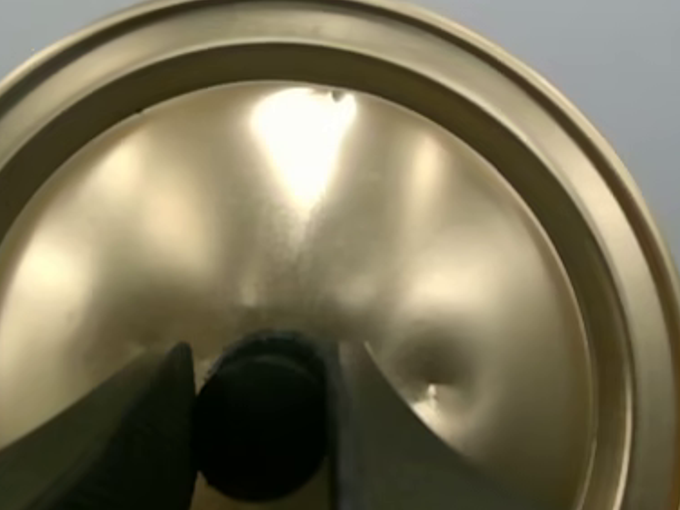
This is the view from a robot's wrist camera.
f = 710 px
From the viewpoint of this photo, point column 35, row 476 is 76 mm away.
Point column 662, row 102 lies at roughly 436 mm from the camera.
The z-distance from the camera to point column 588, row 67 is 429 mm.
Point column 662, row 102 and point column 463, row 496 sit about 432 mm from each other.
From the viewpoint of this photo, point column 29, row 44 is 375 mm away.
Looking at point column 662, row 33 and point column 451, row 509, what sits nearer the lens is point column 451, row 509.
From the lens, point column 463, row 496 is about 69 mm away.
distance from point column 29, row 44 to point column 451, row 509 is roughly 384 mm
